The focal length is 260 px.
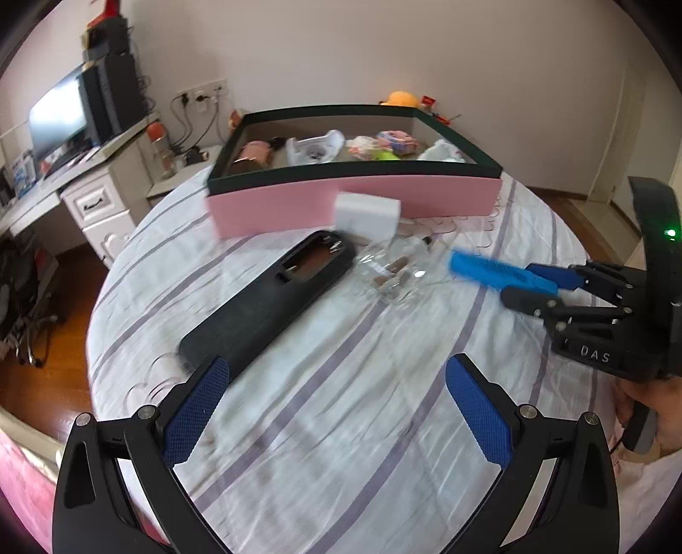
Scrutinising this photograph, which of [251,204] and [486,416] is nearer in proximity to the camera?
[486,416]

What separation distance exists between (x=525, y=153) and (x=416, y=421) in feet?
7.049

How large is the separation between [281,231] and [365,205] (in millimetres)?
77

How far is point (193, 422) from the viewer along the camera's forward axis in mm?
72

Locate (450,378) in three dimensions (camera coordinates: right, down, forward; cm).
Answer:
(5.0, 4.3, 10.0)

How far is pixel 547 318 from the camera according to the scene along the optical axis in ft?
0.412

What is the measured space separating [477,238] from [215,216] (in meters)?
0.236

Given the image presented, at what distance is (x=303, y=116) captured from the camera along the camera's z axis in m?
0.343

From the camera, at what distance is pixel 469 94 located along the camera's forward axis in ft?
3.541

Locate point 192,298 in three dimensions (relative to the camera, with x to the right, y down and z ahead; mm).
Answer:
(-104, 13, 174)

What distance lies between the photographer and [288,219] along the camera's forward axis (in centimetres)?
21.7

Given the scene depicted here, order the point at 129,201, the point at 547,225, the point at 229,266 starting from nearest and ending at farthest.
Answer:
the point at 229,266, the point at 547,225, the point at 129,201

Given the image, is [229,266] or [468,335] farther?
[229,266]

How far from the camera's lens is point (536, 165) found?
4.897ft

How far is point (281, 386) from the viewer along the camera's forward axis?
0.447 feet

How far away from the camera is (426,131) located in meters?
0.333

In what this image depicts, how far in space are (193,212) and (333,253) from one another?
6.66 inches

